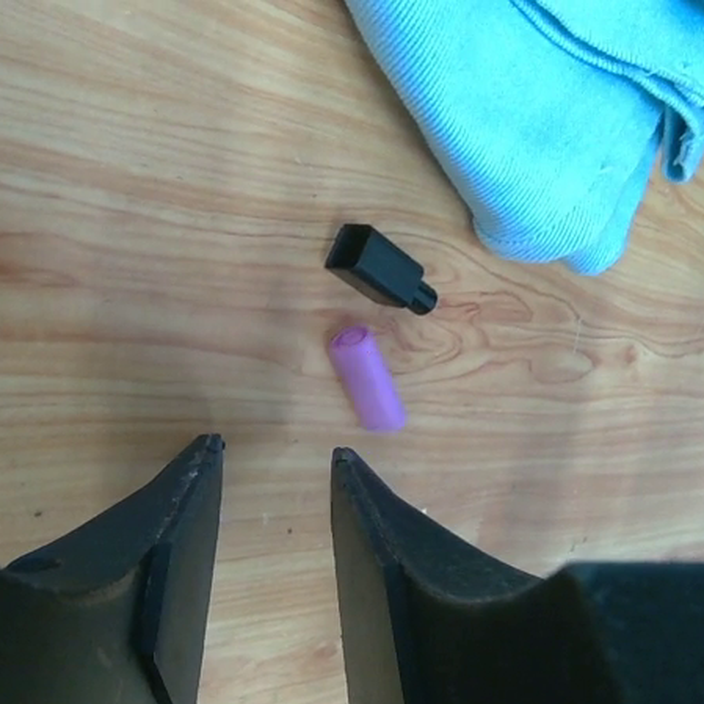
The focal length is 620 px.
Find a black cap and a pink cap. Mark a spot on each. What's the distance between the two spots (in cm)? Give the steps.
Black cap: pixel (366, 259), depth: about 15.3 cm
Pink cap: pixel (355, 353), depth: about 16.2 cm
Difference in the image plane: about 2.3 cm
Depth difference = 16.2 - 15.3 = 0.9 cm
Distance = sqrt(difference in the image plane^2 + depth difference^2) = sqrt(2.3^2 + 0.9^2) = 2.5 cm
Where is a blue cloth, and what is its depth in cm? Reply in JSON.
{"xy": [546, 102], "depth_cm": 15.7}
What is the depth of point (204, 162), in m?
0.135
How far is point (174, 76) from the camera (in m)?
0.127
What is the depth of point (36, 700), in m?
0.048
